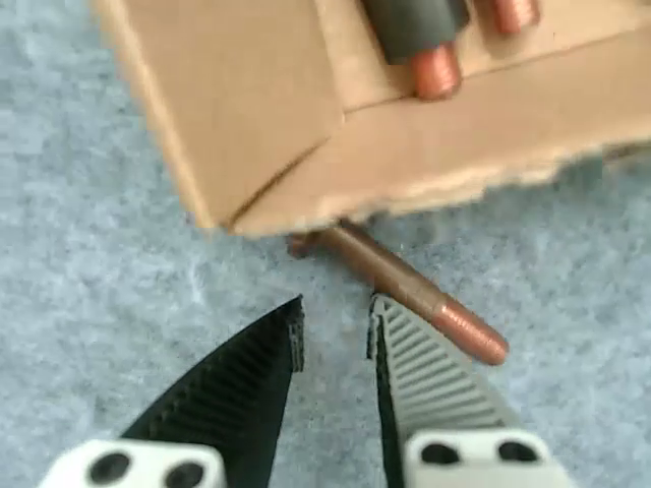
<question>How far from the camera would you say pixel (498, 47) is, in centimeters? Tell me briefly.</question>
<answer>Along the camera's viewing axis, pixel (498, 47) is 9.9cm out.</answer>
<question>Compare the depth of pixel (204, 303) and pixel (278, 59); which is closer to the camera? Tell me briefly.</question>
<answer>Of pixel (204, 303) and pixel (278, 59), nearest the camera position is pixel (278, 59).</answer>
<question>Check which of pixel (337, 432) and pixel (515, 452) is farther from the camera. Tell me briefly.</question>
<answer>Comparing pixel (337, 432) with pixel (515, 452), the object at greater depth is pixel (337, 432).</answer>
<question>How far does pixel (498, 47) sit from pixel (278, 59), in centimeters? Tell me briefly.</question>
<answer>As the crow flies, pixel (278, 59) to pixel (498, 47) is 5.0cm.</answer>
